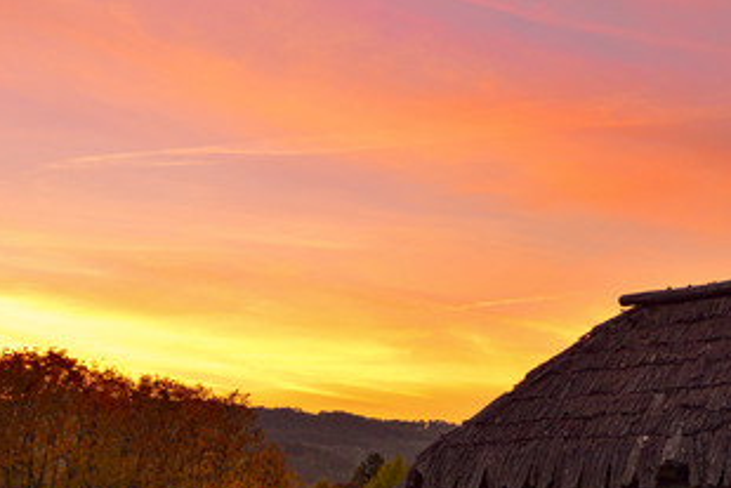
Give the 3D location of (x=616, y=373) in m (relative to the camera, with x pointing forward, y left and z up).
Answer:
(16.38, -3.57, -1.84)

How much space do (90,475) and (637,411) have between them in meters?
64.7

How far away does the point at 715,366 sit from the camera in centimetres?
1526

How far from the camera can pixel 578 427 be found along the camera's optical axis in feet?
51.0

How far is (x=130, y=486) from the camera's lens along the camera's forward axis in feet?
251

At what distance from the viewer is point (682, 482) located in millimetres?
14373

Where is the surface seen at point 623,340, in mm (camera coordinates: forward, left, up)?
(17125, -3832, -1429)

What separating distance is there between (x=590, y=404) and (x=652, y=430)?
1.36 meters

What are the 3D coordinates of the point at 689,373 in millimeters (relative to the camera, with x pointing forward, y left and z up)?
(15455, -4383, -1746)

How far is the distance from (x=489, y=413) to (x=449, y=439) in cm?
70

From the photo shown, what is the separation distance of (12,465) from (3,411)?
13.2ft

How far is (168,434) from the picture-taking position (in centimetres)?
7777

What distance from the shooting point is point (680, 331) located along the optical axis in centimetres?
1655

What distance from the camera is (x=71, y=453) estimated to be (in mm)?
75038

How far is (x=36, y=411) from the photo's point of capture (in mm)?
77697

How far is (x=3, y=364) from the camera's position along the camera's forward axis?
81.2 m
